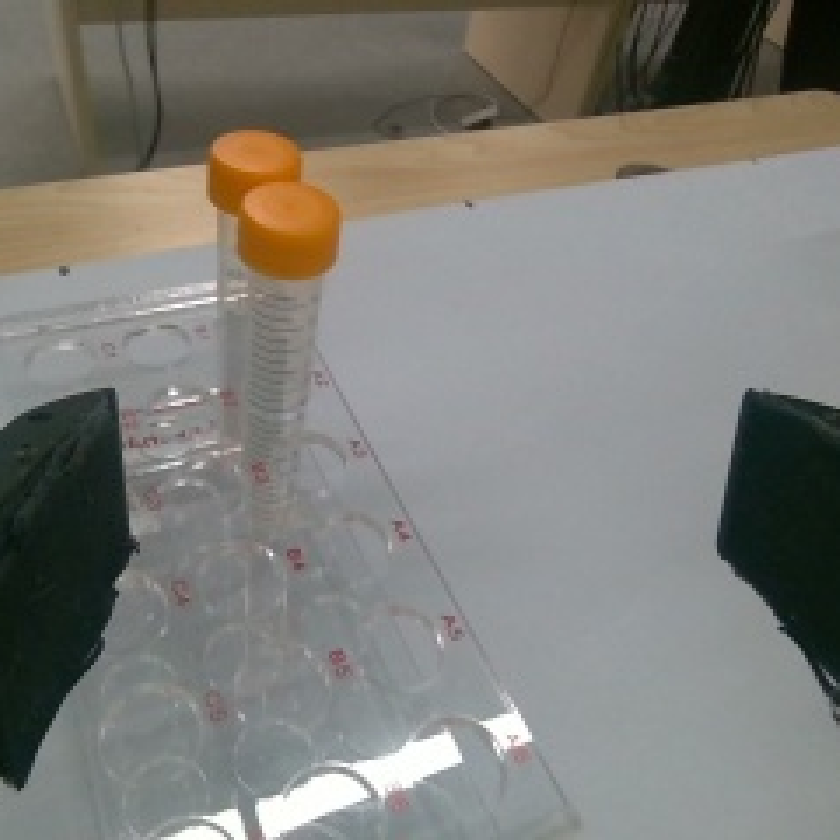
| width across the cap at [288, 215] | 0.020 metres. |
